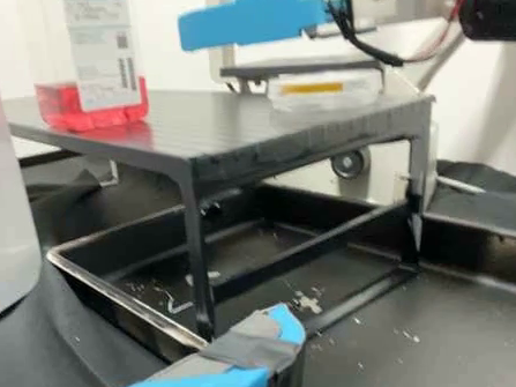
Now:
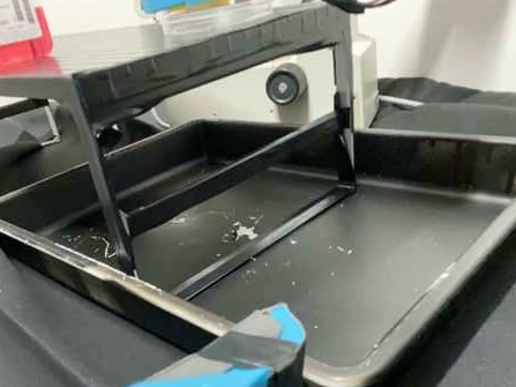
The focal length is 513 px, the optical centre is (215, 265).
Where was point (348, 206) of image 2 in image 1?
[411, 289]
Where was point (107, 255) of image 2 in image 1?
[172, 311]
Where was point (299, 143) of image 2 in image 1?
[370, 224]
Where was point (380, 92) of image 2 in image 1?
[438, 173]
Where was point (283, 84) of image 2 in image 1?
[347, 159]
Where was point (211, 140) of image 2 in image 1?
[272, 203]
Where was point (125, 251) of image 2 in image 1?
[207, 317]
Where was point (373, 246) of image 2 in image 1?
[440, 337]
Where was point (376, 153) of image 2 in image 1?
[443, 239]
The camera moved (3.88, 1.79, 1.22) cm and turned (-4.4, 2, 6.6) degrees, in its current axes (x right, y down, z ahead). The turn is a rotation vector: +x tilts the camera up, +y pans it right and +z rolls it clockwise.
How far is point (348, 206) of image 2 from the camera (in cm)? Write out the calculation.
In image 1: (411, 289)
Lens distortion: small
Without the rotation = (411, 289) rotated by (4.4, -2, -6.6) degrees = (390, 228)
Disparity in x = 390 - 348 = 42 px
Pixels from centre = 390 - 215 = 175 px
Depth = (focal length × move right - pixels from centre × move ahead) / disparity = (513 × 3.88 - 175 × 1.22) / 42 = (1990.44 - 213.5) / 42 = 1776.94 / 42 = 42.3 cm
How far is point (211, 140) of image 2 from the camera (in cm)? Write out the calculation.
In image 1: (272, 203)
Lens distortion: small
Without the rotation = (272, 203) rotated by (4.4, -2, -6.6) degrees = (245, 158)
Disparity in x = 245 - 211 = 34 px
Pixels from centre = 245 - 215 = 30 px
Depth = (focal length × move right - pixels from centre × move ahead) / disparity = (513 × 3.88 - 30 × 1.22) / 34 = (1990.44 - 36.6) / 34 = 1953.84 / 34 = 57.5 cm
